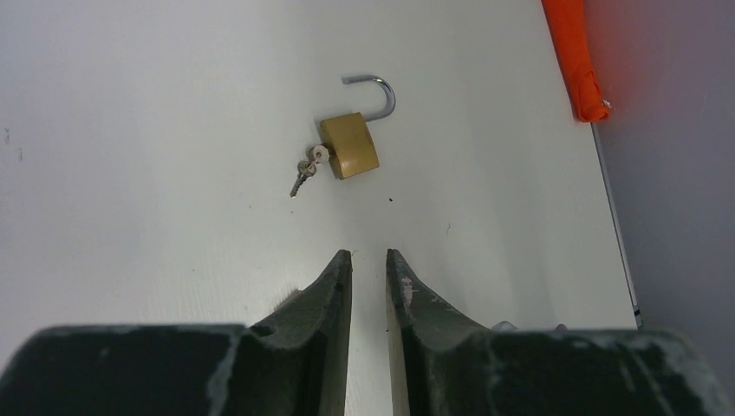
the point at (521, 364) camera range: 3.2 cm.
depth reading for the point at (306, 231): 39.2 cm.
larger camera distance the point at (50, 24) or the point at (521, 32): The point at (521, 32).
